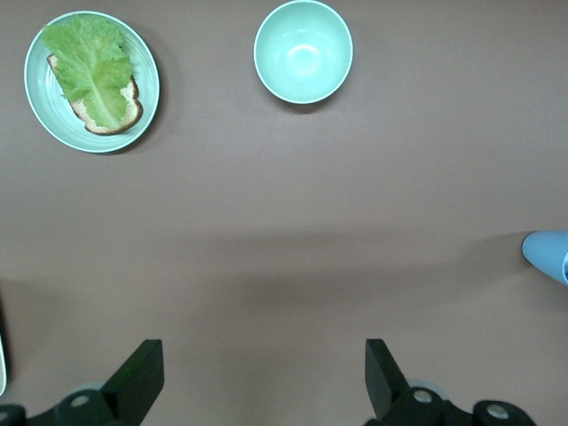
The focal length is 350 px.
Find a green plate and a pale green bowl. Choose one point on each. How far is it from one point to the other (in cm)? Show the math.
Green plate: pixel (54, 113), depth ≈ 52.2 cm
Pale green bowl: pixel (303, 43), depth ≈ 50.1 cm
Offset in the image plane ≈ 39.1 cm
Depth offset = 52.2 - 50.1 = 2.1 cm
Straight-line distance = sqrt(offset in the image plane^2 + depth offset^2) = sqrt(39.1^2 + 2.1^2) = 39.2 cm
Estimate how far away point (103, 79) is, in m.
0.494
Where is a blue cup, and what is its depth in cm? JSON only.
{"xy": [545, 248], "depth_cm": 50.0}
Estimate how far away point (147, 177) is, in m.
0.548
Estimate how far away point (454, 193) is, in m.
0.544
